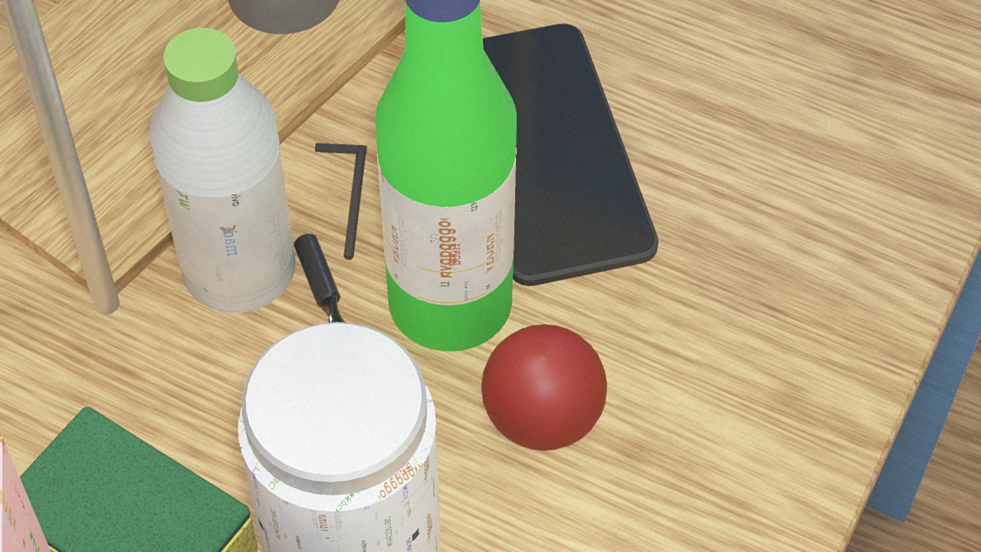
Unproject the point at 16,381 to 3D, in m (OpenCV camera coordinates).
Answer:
(-0.222, 0.049, 0.887)

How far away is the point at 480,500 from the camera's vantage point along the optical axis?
2.797 ft

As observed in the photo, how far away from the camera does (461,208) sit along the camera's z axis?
0.804 m

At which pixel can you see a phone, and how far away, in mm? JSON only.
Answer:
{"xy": [567, 162], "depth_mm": 951}

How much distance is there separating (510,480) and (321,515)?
0.478ft

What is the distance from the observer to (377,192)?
3.117ft

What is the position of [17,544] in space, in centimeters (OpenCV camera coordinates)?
(-16.7, 9.5, 66.8)

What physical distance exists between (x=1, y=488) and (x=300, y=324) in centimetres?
27.0

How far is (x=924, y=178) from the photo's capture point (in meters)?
0.956

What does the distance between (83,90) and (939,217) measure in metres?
0.439

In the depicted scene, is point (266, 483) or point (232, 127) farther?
point (232, 127)

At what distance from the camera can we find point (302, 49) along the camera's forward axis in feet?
3.249

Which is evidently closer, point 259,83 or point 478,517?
point 478,517

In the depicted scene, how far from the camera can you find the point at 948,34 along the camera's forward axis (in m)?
1.011

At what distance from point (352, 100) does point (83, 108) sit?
137 mm

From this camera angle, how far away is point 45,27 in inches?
39.30

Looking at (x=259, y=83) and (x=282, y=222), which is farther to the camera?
(x=259, y=83)

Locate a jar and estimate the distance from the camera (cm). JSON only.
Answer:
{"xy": [340, 444], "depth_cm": 72.3}

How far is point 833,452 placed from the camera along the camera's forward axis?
0.867 metres
